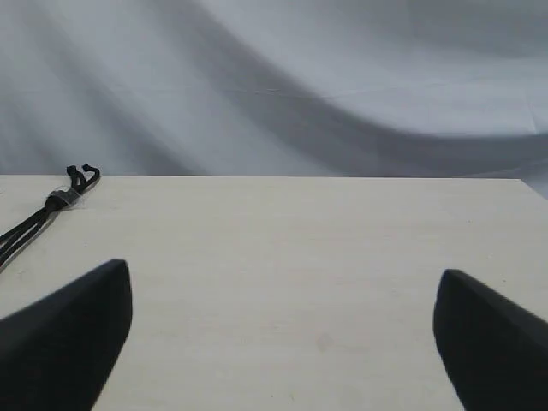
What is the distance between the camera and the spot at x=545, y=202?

The spot at x=545, y=202 sits 628mm from the camera.

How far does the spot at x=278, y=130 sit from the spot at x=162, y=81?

The Euclidean distance from the spot at x=162, y=81 to the spot at x=278, y=130 measures 268mm.

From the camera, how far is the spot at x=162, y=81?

Measured from the camera, the spot at x=162, y=81 is 892mm away.

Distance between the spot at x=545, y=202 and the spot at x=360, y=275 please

The distance from the spot at x=545, y=202 to the spot at x=360, y=275 is 351mm.

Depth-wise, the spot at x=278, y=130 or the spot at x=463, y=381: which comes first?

Out of the spot at x=278, y=130 and the spot at x=463, y=381, closest to the camera is the spot at x=463, y=381.

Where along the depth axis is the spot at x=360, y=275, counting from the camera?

The spot at x=360, y=275 has a depth from the camera of 469mm.

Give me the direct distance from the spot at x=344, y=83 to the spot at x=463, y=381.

Going straight from the spot at x=344, y=83 to the spot at x=463, y=381 covers 822mm.

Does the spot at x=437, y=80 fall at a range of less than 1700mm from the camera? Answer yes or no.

yes

